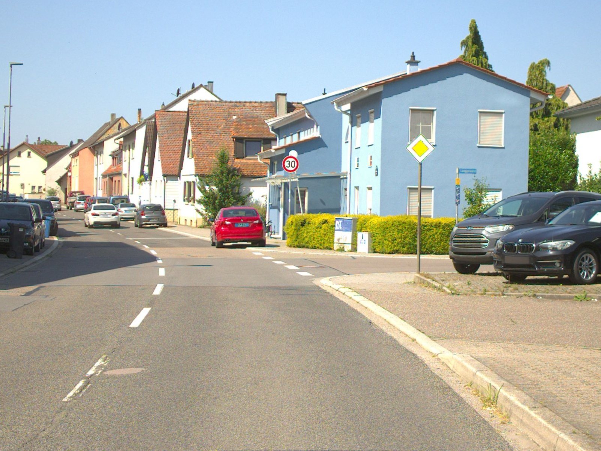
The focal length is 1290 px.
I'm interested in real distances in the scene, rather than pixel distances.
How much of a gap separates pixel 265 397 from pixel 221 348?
349 centimetres

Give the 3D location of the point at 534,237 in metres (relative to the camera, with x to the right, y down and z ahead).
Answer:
(3.96, 0.21, 21.73)

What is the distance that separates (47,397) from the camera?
10197 millimetres

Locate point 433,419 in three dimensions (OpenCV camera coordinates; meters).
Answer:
(0.94, 1.37, 9.13)

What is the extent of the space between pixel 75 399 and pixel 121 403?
38 centimetres

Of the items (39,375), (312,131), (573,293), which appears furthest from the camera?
(312,131)

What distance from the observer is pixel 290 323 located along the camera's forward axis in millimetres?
16281

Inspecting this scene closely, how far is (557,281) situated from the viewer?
22154 millimetres

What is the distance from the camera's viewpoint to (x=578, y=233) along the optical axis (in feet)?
70.0

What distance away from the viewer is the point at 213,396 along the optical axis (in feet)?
32.9

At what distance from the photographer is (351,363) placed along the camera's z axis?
39.7 feet

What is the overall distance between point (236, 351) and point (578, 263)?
971cm

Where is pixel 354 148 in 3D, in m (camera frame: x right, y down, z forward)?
(2.31, -3.30, 55.58)

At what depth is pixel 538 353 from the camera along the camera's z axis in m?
12.7

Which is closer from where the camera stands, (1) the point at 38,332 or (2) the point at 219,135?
(1) the point at 38,332

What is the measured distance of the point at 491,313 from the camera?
1725 centimetres

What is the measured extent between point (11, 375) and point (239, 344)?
3.01 meters

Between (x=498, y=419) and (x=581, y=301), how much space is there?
34.8ft

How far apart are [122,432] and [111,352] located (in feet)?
15.0

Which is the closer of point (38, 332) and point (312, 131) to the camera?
point (38, 332)

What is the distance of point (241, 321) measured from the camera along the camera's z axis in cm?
1649

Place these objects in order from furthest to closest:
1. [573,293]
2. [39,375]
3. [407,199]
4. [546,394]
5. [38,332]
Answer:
1. [407,199]
2. [573,293]
3. [38,332]
4. [39,375]
5. [546,394]

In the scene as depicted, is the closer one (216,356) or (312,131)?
(216,356)
